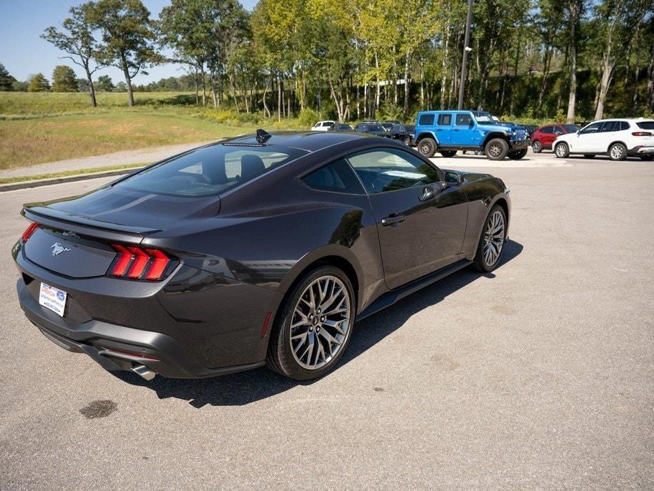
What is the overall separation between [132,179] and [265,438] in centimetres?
207

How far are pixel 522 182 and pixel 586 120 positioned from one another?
3398 centimetres

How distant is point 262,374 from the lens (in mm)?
3098

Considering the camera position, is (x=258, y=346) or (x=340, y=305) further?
(x=340, y=305)

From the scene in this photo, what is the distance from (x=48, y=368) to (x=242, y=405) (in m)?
1.42

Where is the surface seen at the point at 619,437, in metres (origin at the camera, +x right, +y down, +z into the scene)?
(1.49, 0.97, 2.42)

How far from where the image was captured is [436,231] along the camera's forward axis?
395cm

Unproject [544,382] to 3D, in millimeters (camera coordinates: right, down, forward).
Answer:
(1346, 845, 2940)

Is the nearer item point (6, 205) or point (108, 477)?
point (108, 477)

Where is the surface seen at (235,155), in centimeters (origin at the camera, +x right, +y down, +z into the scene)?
(-67, -65, 343)

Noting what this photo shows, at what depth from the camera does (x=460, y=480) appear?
213 centimetres

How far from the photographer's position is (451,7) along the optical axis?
39.7 meters

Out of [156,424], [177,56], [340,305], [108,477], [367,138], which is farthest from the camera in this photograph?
[177,56]

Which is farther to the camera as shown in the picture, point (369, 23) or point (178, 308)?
point (369, 23)

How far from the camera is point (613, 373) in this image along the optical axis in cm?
304

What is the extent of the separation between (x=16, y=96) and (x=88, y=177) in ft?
266

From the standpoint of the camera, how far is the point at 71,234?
249 centimetres

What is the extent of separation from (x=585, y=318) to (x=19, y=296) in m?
4.14

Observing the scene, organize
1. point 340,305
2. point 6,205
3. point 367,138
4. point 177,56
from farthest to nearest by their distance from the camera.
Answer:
point 177,56 → point 6,205 → point 367,138 → point 340,305

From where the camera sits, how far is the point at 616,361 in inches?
126

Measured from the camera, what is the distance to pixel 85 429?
249 centimetres

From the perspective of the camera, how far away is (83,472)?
217 cm

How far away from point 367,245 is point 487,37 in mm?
49650
